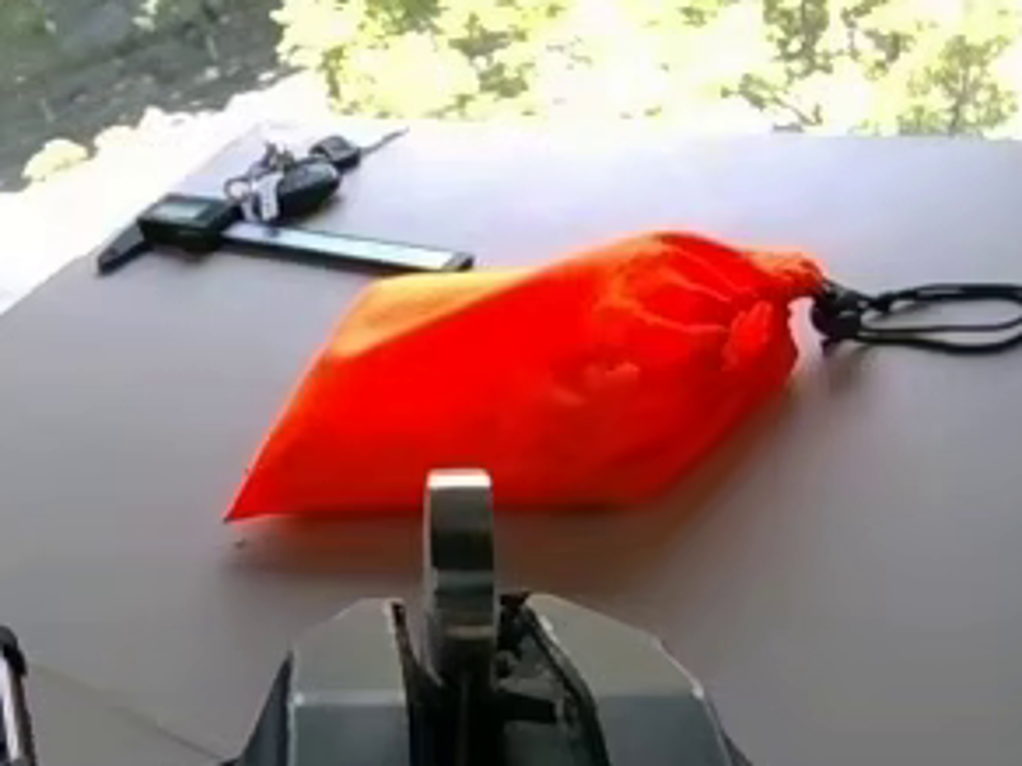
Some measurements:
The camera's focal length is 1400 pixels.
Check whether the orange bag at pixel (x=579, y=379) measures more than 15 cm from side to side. nope
